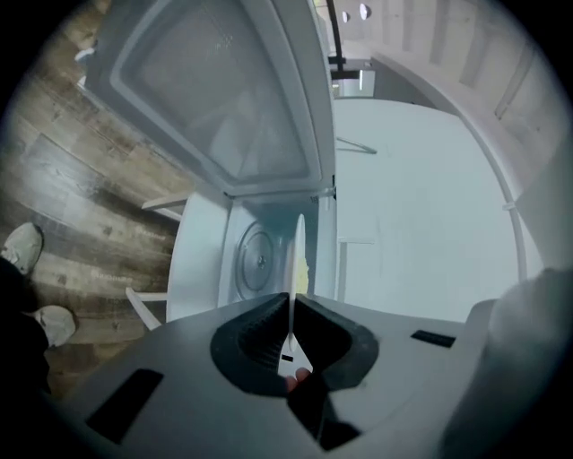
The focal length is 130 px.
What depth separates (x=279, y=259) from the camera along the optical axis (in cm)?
49.1

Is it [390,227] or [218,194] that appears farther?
[390,227]

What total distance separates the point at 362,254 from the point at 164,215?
83.6 centimetres

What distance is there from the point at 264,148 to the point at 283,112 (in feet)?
0.19

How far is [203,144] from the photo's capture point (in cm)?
15.2

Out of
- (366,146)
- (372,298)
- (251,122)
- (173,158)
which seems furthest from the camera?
(366,146)

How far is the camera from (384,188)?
0.57 meters

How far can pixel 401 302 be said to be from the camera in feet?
1.37

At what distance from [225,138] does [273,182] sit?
113 millimetres

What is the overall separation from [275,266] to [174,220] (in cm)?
50.8

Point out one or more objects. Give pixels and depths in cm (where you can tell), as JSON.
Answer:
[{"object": "round turntable", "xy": [256, 261], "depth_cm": 37.1}, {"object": "plate", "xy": [299, 251]}]

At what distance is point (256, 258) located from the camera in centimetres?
37.2

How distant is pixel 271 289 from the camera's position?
1.414 ft

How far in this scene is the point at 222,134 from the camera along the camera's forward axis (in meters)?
0.14

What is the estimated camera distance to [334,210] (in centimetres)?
23.2

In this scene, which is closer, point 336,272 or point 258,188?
point 336,272

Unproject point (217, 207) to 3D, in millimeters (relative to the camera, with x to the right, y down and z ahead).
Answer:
(-161, -51, 295)

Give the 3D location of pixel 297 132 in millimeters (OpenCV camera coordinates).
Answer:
(12, -110, 133)
